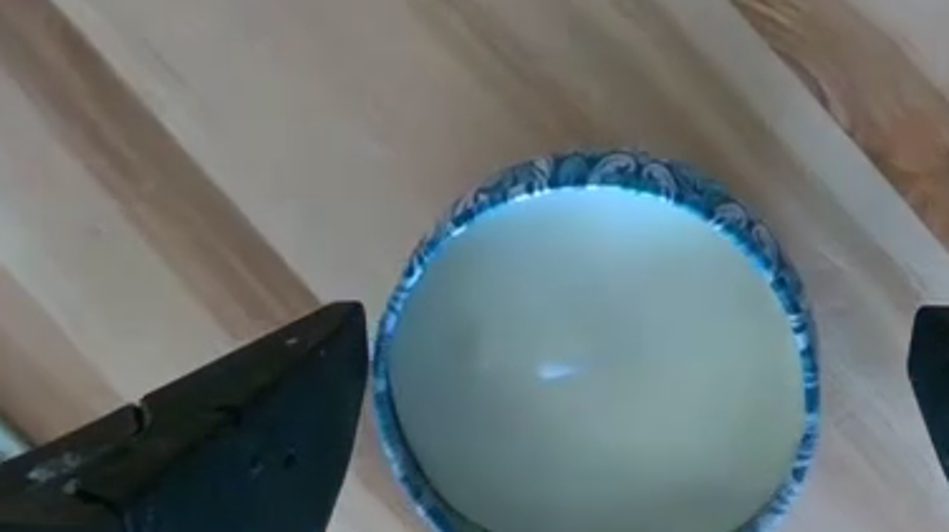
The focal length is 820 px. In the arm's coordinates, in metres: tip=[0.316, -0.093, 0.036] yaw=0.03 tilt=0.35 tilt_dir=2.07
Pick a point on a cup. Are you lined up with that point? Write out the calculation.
Cup: pixel (599, 376)
Spot straight below the gripper: (648, 359)
Error right in the image ≈ -0.007 m
Error up in the image ≈ -0.002 m
Image right, in the arm's axes = (cos(yaw), sin(yaw)) = (cos(0.03), sin(0.03)) = (1.000, 0.030)
Image up, in the arm's axes = (-sin(yaw), cos(yaw)) = (-0.030, 1.000)
Move = error right * image right + error up * image up = -0.007 * (1.000, 0.030) + (-0.002) * (-0.030, 1.000) = (-0.007, -0.002) m
Target = tip + move = (0.316, -0.093) + (-0.007, -0.002) = (0.309, -0.095) m
Distance to move = sqrt((-0.007)^2 + (-0.002)^2) = 0.007 m
Lined up (within 0.02 m)? 0.007 < 0.02, so yes
